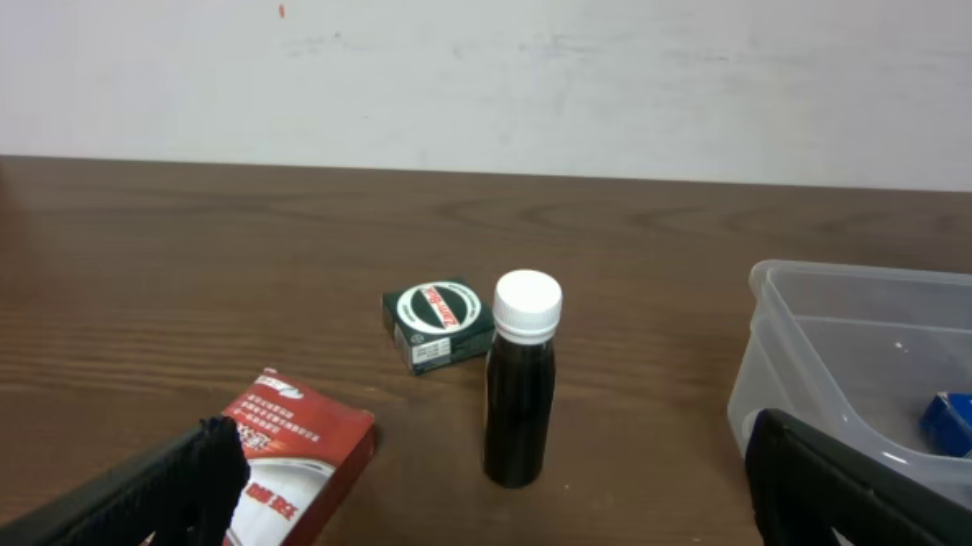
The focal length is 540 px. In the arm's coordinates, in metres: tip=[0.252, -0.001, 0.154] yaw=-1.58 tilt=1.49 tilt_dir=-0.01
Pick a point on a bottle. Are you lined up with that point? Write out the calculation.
Bottle: pixel (529, 297)
Where the gripper would land if lowered vertically: below the image
Error right in the image: about 0.024 m
Error up in the image: about 0.123 m
Image right, in the arm's axes = (cos(yaw), sin(yaw)) = (cos(-1.58), sin(-1.58)) = (-0.009, -1.000)
Image up, in the arm's axes = (-sin(yaw), cos(yaw)) = (1.000, -0.009)
Move = error right * image right + error up * image up = 0.024 * (-0.009, -1.000) + 0.123 * (1.000, -0.009) = (0.123, -0.025) m
New position = tip + move = (0.252, -0.001) + (0.123, -0.025) = (0.375, -0.026) m
Distance to move = sqrt(0.123^2 + (-0.025)^2) = 0.126 m
Lined up (within 0.02 m)? 0.126 >= 0.02, so no
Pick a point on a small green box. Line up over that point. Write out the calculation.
Small green box: pixel (437, 315)
Where the gripper would land if lowered vertically: below the image
Error right in the image: about -0.022 m
Error up in the image: about 0.215 m
Image right, in the arm's axes = (cos(yaw), sin(yaw)) = (cos(-1.58), sin(-1.58)) = (-0.009, -1.000)
Image up, in the arm's axes = (-sin(yaw), cos(yaw)) = (1.000, -0.009)
Move = error right * image right + error up * image up = -0.022 * (-0.009, -1.000) + 0.215 * (1.000, -0.009) = (0.215, 0.020) m
New position = tip + move = (0.252, -0.001) + (0.215, 0.020) = (0.467, 0.019) m
Distance to move = sqrt(0.215^2 + 0.020^2) = 0.216 m
Lined up before moving (within 0.02 m)? 0.216 >= 0.02, so no
